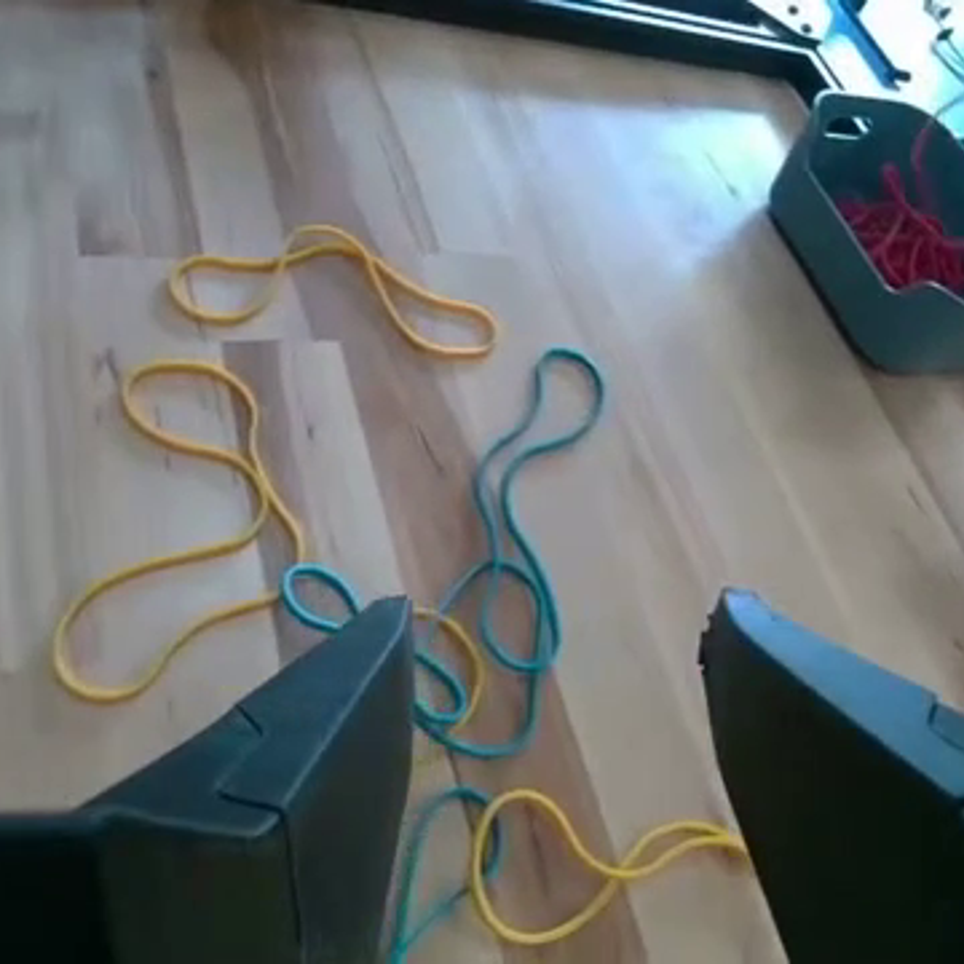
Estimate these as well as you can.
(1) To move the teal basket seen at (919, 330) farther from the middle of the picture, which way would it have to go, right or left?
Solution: right
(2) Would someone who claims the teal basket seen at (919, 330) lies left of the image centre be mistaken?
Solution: yes
